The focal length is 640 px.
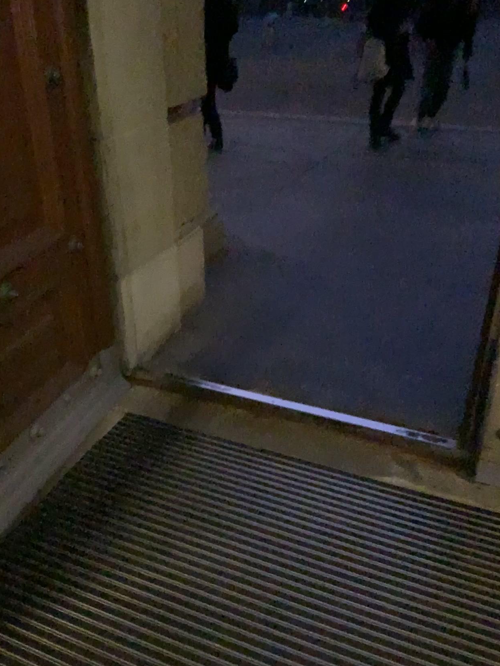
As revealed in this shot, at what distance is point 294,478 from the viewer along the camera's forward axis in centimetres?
222

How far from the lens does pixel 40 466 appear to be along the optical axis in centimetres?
211

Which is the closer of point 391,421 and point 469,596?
point 469,596

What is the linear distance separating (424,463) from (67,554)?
122cm

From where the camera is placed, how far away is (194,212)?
3046 mm

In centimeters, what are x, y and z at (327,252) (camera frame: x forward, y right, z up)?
(412, 50, 52)

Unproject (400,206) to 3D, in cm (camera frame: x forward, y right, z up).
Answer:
(492, 114, 96)

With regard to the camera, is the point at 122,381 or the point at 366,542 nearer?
the point at 366,542

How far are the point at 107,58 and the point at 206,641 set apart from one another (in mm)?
1838

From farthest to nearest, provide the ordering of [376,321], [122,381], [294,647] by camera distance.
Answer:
[376,321]
[122,381]
[294,647]

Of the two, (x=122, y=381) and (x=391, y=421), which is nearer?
(x=391, y=421)

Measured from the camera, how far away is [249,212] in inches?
190

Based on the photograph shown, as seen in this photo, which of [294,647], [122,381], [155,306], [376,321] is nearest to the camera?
[294,647]

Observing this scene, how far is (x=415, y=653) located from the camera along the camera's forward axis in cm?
162

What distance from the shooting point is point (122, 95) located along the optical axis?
228cm

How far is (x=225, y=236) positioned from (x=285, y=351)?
5.35 ft

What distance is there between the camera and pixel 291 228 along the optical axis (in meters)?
4.53

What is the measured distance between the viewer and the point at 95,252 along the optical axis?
2318mm

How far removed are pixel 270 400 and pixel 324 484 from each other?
0.48m

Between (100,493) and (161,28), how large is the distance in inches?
68.8

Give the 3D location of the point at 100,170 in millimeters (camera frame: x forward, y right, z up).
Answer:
(2263, -526, 574)

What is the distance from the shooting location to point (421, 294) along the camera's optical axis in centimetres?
352

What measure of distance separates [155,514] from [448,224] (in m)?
3.29
